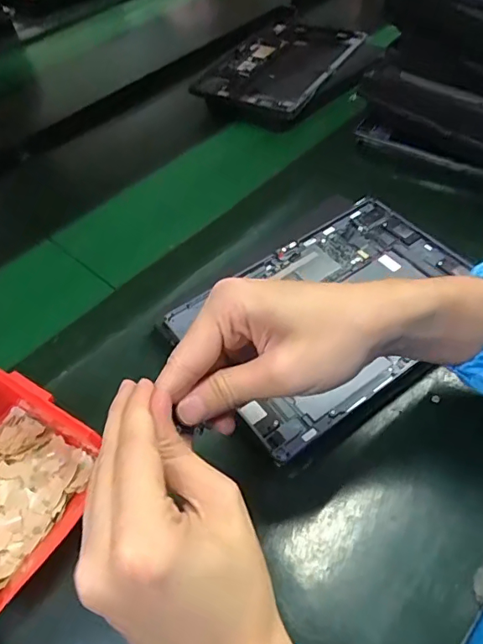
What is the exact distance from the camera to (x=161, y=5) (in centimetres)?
137.8

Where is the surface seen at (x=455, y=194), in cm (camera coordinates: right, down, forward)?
(23.9, -14.1, 53.7)

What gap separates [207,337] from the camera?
0.247 meters

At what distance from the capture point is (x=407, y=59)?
50.5cm

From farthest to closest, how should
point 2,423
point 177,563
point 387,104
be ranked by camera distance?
point 387,104 → point 2,423 → point 177,563

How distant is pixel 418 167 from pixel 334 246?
0.177 meters

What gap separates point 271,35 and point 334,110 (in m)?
0.239

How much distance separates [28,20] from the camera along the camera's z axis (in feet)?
3.071

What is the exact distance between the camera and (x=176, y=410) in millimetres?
254

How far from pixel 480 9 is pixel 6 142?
1009mm

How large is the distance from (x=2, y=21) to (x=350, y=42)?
64.7 cm

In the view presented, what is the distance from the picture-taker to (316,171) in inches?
22.68

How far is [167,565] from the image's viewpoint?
178 mm

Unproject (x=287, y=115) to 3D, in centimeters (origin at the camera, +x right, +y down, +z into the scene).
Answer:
(5.7, -25.7, 60.5)

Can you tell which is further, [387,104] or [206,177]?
[206,177]

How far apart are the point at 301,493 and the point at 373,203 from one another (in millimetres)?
291

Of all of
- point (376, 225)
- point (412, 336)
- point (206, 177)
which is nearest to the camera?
point (412, 336)

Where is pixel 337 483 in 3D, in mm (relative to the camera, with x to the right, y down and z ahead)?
(74, 125, 370)

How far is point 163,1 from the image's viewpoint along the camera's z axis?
1.366m

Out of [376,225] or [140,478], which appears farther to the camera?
[376,225]

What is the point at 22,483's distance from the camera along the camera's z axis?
352 mm

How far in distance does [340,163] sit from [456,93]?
0.461ft

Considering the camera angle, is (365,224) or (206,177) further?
(206,177)
